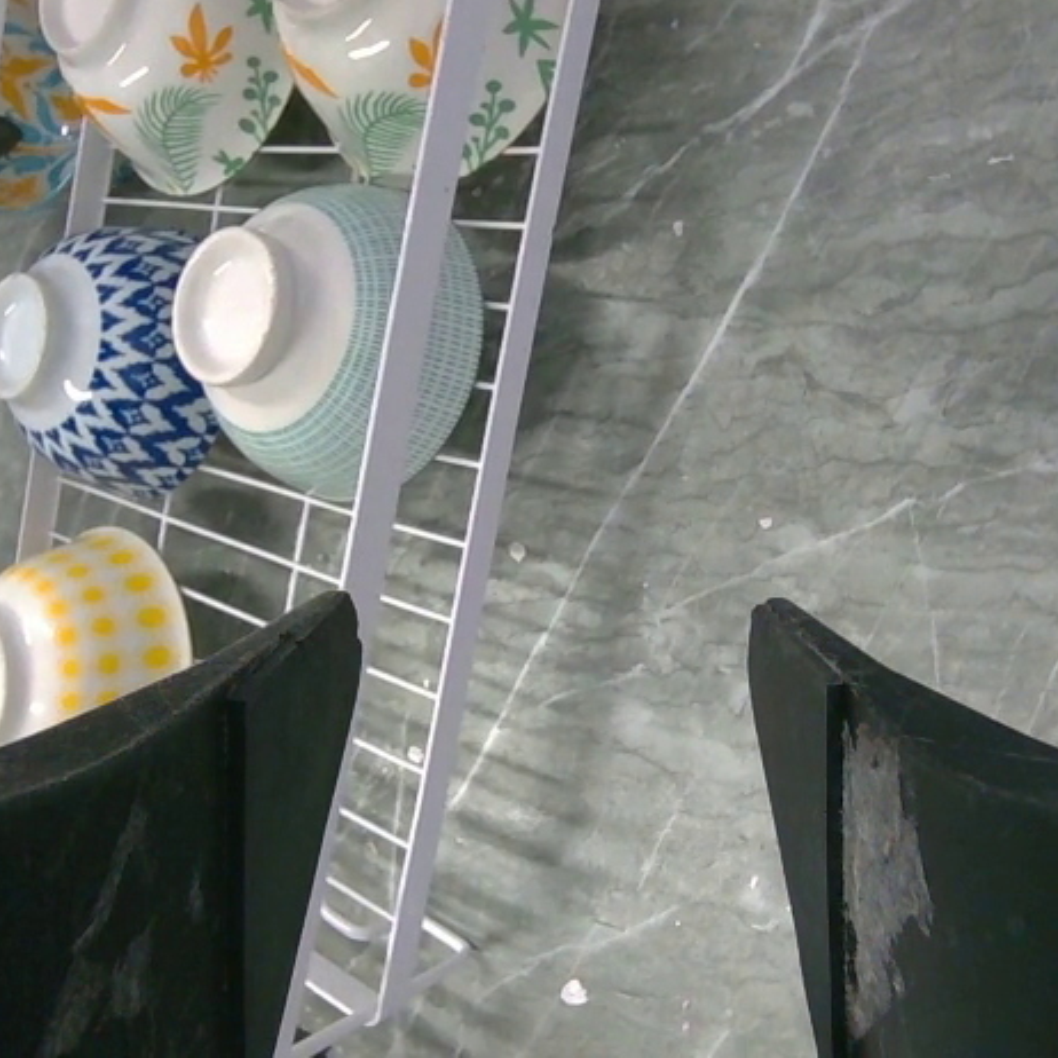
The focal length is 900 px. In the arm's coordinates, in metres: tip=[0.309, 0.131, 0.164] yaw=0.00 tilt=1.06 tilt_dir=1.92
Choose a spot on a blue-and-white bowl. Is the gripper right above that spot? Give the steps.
Blue-and-white bowl: at (79, 358)
Going straight down, the gripper lands at: (833, 589)
Offset right in the image: about -0.253 m
Offset up in the image: about 0.083 m
Image right, in the arm's axes = (cos(yaw), sin(yaw)) = (cos(0.00), sin(0.00)) = (1.000, 0.000)
Image up, in the arm's axes = (-sin(yaw), cos(yaw)) = (0.000, 1.000)
Move = offset right * image right + offset up * image up = -0.253 * (1.000, 0.000) + 0.083 * (0.000, 1.000) = (-0.253, 0.083) m
Goal = tip + move = (0.309, 0.131) + (-0.253, 0.083) = (0.056, 0.214) m
Distance to move = sqrt((-0.253)^2 + 0.083^2) = 0.266 m
Lined up (within 0.02 m)? 0.266 >= 0.02, so no
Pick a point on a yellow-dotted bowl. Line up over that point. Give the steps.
Yellow-dotted bowl: at (79, 624)
Going straight down, the gripper lands at: (833, 589)
Offset right in the image: about -0.265 m
Offset up in the image: about -0.016 m
Image right, in the arm's axes = (cos(yaw), sin(yaw)) = (cos(0.00), sin(0.00)) = (1.000, 0.000)
Image up, in the arm's axes = (-sin(yaw), cos(yaw)) = (0.000, 1.000)
Move = offset right * image right + offset up * image up = -0.265 * (1.000, 0.000) + (-0.016) * (0.000, 1.000) = (-0.265, -0.016) m
Goal = tip + move = (0.309, 0.131) + (-0.265, -0.016) = (0.044, 0.115) m
Distance to move = sqrt((-0.265)^2 + (-0.016)^2) = 0.265 m
Lined up to begin with (within 0.02 m)? 0.265 >= 0.02, so no
